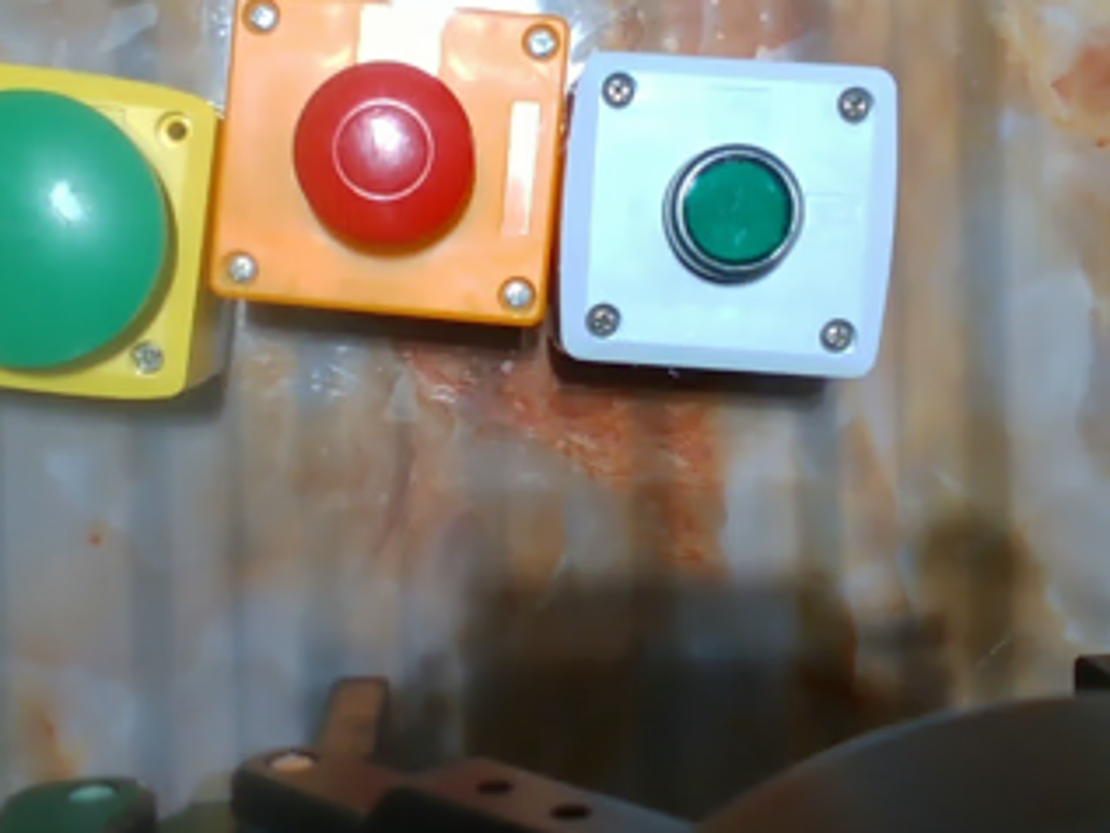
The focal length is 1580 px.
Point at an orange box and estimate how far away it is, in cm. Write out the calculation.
Position in the image: (456, 271)
Edges: (226, 142), (554, 173)
Apparent span = √((554 - 226)² + (173 - 142)²) = 329 px
Actual span ≈ 7.6 cm
Depth = focal length × actual span / apparent span = 1580 × 7.6 / 329 = 36.5 cm
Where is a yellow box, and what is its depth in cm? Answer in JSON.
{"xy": [162, 358], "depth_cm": 36.3}
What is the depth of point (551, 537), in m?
0.430
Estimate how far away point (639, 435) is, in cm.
42.9
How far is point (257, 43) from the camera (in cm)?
36.5
